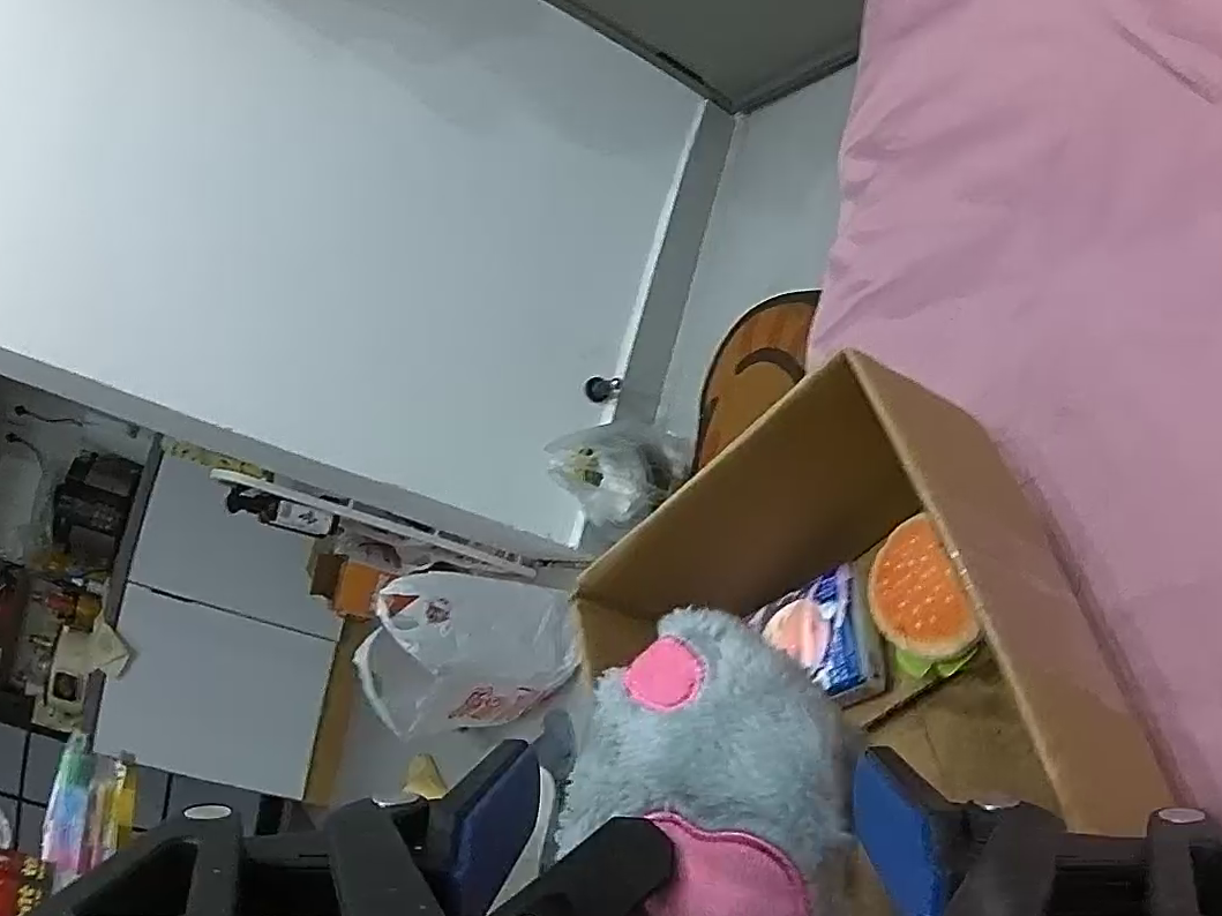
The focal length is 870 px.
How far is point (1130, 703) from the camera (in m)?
0.25
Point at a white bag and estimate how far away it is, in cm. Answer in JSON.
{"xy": [458, 654], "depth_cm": 121.0}
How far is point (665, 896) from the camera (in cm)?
16.9
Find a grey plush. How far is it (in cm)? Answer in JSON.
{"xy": [759, 752], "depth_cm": 18.1}
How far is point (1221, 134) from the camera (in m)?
0.25
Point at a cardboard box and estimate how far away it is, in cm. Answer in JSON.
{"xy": [862, 451], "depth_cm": 29.8}
